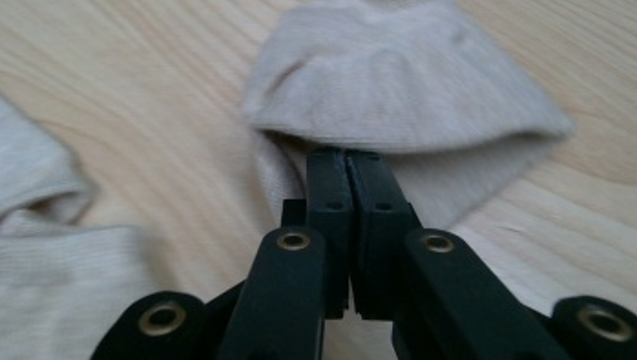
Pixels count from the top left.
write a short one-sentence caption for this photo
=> a black gripper reaches toward a piece of beige fabric on a light wood-grain surface.
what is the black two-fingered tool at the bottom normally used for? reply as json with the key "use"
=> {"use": "grasping and picking up objects"}
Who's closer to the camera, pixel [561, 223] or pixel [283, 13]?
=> The closer one is pixel [561, 223].
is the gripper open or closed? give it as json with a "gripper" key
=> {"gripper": "closed"}
